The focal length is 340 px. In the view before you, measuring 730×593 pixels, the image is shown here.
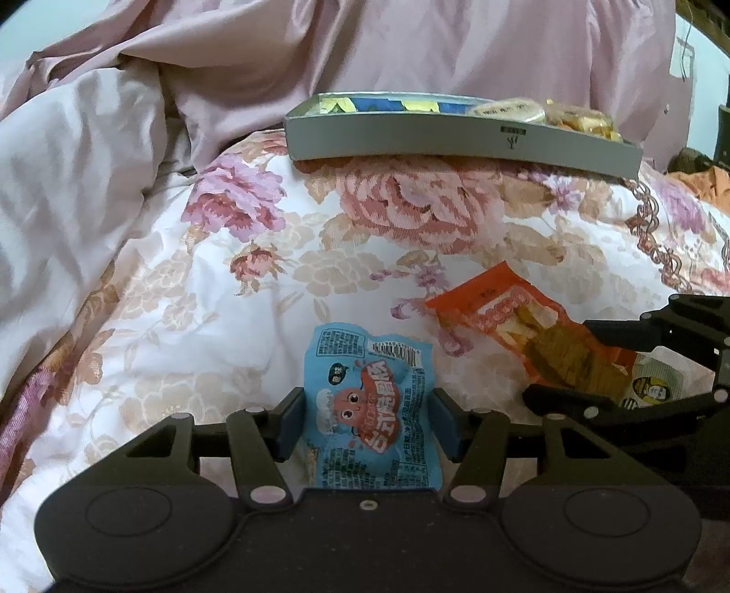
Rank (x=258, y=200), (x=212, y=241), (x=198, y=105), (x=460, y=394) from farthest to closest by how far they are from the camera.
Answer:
(x=198, y=105) → (x=258, y=200) → (x=212, y=241) → (x=460, y=394)

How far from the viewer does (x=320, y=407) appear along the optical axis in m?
0.138

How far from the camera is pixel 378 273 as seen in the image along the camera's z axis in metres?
0.243

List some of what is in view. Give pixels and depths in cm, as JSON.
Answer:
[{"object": "orange packet", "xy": [534, 337], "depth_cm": 18.6}, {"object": "grey tray", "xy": [456, 137], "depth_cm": 23.7}, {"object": "blue snack packet", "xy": [372, 410], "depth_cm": 13.8}]

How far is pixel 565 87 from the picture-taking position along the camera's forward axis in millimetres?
485

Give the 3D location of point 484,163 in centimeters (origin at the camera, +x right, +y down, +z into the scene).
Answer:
(10.2, -13.3, 26.7)

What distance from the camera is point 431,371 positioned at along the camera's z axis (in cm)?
15.8

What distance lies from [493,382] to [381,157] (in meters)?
0.205

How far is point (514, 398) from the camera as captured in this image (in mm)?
165

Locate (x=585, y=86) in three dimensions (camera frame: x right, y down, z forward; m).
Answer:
(0.464, -0.487, 0.495)

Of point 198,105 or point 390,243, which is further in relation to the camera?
point 198,105

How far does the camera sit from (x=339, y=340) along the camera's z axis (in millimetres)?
159

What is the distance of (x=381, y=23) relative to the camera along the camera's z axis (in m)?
0.420

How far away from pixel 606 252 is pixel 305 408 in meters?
0.301

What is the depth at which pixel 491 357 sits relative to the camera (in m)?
0.186

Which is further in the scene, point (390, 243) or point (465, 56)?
point (465, 56)

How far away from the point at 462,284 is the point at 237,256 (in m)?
0.174

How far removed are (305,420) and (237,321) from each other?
9.5 cm
